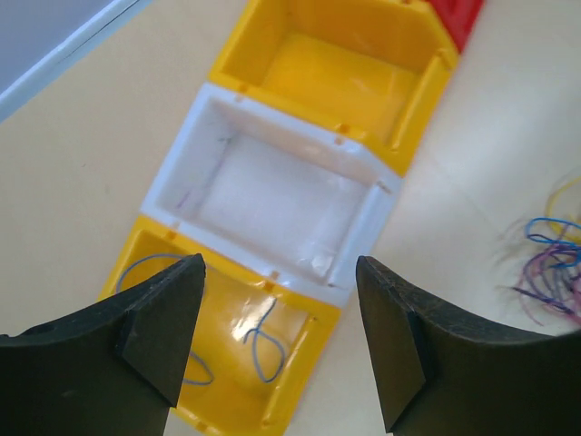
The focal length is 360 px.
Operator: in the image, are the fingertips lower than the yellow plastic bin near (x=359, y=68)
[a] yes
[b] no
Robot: [a] yes
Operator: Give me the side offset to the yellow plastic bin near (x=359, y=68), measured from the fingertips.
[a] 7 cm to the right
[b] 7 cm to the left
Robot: [a] 7 cm to the right
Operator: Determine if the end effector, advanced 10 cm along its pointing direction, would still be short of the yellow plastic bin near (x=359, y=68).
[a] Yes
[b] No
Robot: [a] Yes
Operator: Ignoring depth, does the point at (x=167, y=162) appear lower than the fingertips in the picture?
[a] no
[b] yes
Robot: [a] no
